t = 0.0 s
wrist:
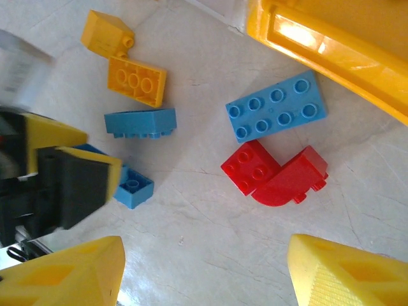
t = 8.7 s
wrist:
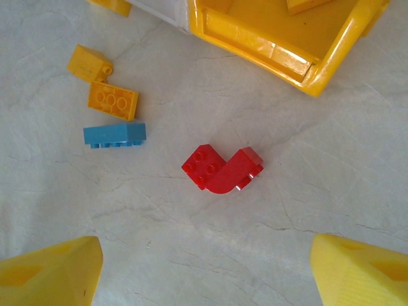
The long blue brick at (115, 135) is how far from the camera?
263mm

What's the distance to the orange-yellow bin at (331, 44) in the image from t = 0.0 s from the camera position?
124mm

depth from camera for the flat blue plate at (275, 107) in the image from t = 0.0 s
171mm

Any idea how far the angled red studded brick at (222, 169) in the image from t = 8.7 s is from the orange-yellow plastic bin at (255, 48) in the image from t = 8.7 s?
99mm

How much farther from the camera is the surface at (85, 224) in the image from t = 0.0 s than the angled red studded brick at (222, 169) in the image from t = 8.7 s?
152mm

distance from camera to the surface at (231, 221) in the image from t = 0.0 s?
233mm

